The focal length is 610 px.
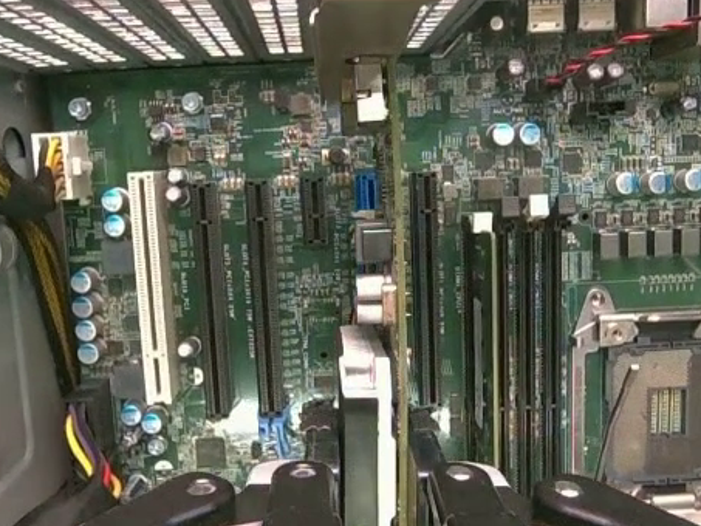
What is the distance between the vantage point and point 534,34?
0.213 m

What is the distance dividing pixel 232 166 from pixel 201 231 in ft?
0.089

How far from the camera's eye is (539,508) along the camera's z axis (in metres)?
0.099

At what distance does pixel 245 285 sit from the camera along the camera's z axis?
0.233 m

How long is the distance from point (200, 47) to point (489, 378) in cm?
16.0

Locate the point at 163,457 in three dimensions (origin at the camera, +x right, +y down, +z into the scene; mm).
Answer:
(-74, 77, 242)

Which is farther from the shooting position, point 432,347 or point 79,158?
point 432,347

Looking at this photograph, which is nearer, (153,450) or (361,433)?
(361,433)

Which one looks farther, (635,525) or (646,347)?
(646,347)

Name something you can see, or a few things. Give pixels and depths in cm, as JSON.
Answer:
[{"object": "gpu", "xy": [367, 396], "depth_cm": 13.2}, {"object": "motherboard", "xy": [288, 158], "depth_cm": 22.7}, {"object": "empty CPU socket", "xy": [666, 404], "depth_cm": 24.8}]

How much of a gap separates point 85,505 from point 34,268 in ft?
0.274

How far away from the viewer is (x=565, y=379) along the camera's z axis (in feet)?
0.800

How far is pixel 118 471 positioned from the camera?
235 mm

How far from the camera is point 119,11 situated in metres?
0.144

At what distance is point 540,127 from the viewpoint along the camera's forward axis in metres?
0.230

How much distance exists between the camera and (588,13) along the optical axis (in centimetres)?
20.9

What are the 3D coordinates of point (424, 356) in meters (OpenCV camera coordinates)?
(0.029, 0.036, 0.238)

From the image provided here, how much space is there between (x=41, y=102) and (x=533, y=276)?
19.6 centimetres
